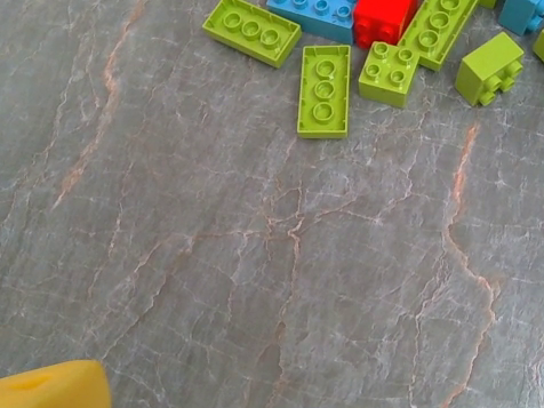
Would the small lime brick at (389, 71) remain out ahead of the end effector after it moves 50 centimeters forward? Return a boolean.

false

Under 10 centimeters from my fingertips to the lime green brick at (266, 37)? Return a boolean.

false

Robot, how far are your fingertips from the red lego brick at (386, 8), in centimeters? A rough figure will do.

25 centimeters

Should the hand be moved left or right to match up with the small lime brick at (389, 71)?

right

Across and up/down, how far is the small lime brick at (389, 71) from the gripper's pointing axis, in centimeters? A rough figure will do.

right: 4 centimeters and up: 3 centimeters

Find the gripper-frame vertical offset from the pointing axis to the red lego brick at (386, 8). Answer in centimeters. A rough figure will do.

up: 7 centimeters

